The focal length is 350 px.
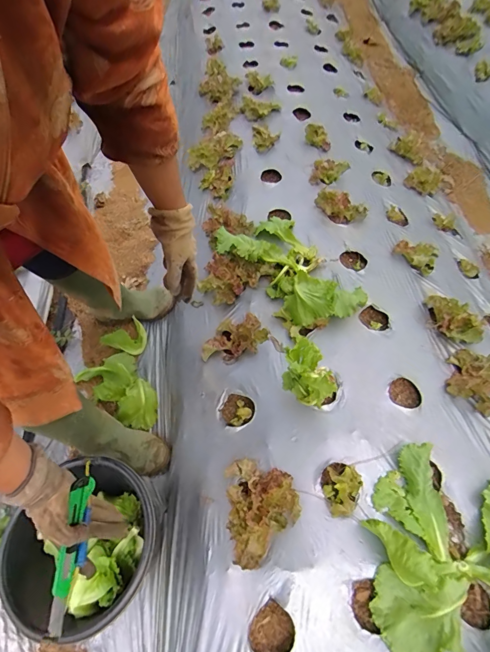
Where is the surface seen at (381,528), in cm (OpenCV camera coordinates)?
(23.1, 34.4, 60.1)

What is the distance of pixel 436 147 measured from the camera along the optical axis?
1.604 metres

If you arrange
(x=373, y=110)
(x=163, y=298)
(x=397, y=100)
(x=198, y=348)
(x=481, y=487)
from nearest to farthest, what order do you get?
(x=481, y=487) < (x=198, y=348) < (x=163, y=298) < (x=373, y=110) < (x=397, y=100)

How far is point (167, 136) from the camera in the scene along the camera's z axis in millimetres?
429

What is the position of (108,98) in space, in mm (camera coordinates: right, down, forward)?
(-128, -214, 332)

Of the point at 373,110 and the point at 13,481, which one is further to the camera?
the point at 373,110

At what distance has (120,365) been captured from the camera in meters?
0.993

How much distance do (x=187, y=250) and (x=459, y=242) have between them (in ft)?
3.264

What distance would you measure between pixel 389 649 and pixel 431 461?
32.6 cm

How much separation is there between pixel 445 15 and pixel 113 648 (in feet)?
8.759

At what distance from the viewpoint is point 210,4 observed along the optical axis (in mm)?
1912

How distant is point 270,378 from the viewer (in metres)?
0.840

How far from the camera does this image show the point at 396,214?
3.769 ft

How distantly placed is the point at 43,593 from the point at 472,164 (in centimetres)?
199.7

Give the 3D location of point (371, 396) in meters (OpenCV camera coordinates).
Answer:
(0.287, 0.160, 0.807)

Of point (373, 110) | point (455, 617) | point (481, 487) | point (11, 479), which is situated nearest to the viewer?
point (11, 479)

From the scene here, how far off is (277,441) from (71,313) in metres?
0.754

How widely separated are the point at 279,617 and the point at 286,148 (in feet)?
4.365

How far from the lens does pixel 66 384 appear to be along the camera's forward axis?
1.948 ft

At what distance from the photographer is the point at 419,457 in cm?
69.9

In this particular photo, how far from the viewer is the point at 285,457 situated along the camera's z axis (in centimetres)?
74.2

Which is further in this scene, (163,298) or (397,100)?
(397,100)

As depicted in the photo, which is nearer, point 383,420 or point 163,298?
point 383,420
